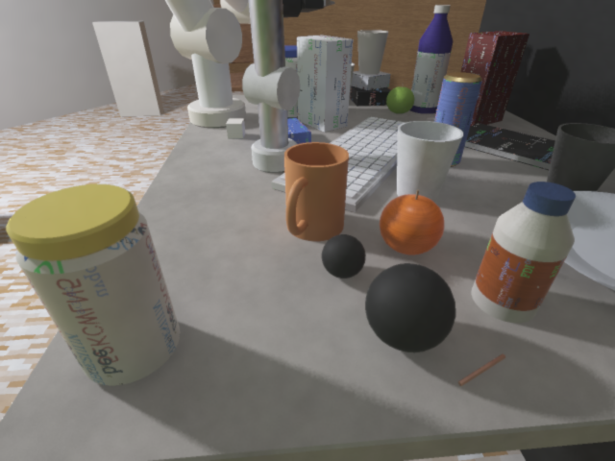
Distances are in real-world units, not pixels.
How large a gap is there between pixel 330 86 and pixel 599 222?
47.0 cm

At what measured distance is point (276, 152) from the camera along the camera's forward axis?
52.4 centimetres

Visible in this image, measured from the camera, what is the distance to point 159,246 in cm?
38.7

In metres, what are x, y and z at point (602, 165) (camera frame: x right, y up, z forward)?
(0.379, 0.083, 0.447)

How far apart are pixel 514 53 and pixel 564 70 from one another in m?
0.096

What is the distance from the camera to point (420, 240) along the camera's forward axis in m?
0.341

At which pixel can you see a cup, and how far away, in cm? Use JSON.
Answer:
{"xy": [582, 157], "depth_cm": 45.0}

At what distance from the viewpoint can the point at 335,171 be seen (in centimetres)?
35.2

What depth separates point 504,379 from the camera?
254 mm

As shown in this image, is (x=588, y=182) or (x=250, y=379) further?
(x=588, y=182)

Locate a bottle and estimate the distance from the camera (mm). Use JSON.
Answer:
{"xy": [526, 254], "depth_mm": 262}

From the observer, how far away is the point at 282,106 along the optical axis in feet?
1.602

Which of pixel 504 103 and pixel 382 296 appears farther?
pixel 504 103

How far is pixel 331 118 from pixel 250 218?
13.97 inches

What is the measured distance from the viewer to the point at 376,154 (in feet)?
1.855

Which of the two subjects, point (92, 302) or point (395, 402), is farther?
point (395, 402)

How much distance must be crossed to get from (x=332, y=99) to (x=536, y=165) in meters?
0.373

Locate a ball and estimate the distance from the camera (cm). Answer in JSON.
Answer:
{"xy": [410, 307], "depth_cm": 23.6}

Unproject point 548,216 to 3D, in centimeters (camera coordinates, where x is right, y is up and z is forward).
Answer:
(17.5, 1.0, 25.3)

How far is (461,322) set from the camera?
0.299 metres
